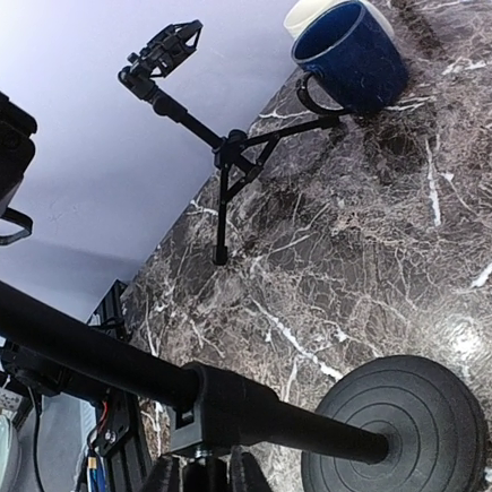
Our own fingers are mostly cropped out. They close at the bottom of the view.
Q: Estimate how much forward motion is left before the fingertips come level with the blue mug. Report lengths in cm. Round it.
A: roughly 27 cm
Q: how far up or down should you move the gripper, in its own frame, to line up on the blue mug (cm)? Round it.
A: up by 14 cm
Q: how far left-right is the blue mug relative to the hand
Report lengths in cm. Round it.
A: right by 12 cm
